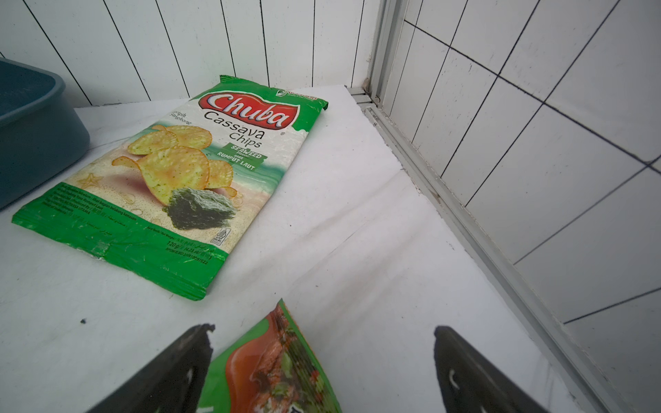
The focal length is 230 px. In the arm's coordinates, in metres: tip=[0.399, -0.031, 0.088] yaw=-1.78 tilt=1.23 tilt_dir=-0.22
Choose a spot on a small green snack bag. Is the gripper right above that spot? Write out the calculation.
Small green snack bag: at (271, 368)
Where the gripper would land: (320, 368)
Offset right in the image ≈ -0.027 m
Offset up in the image ≈ -0.002 m
Image right, in the arm's axes = (cos(yaw), sin(yaw)) = (cos(-1.78), sin(-1.78)) = (-0.208, -0.978)
Image up, in the arm's axes = (-sin(yaw), cos(yaw)) = (0.978, -0.208)
Move = offset right × image right + offset up × image up = -0.027 × (-0.208, -0.978) + (-0.002) × (0.978, -0.208) = (0.004, 0.027) m
Target = tip + move = (0.399, -0.031) + (0.004, 0.027) = (0.403, -0.004) m
Length of the move = √(0.004² + 0.027²) = 0.027 m
Lined up (within 0.02 m)? 0.027 ≥ 0.02, so no
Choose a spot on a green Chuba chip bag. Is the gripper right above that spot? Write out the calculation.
Green Chuba chip bag: at (179, 179)
Where the gripper would land: (320, 368)
Offset right in the image ≈ -0.139 m
Offset up in the image ≈ 0.140 m
Image right, in the arm's axes = (cos(yaw), sin(yaw)) = (cos(-1.78), sin(-1.78)) = (-0.208, -0.978)
Image up, in the arm's axes = (-sin(yaw), cos(yaw)) = (0.978, -0.208)
Move = offset right × image right + offset up × image up = -0.139 × (-0.208, -0.978) + 0.140 × (0.978, -0.208) = (0.166, 0.107) m
Target = tip + move = (0.399, -0.031) + (0.166, 0.107) = (0.565, 0.076) m
Length of the move = √(0.166² + 0.107²) = 0.197 m
Lined up (within 0.02 m)? 0.197 ≥ 0.02, so no
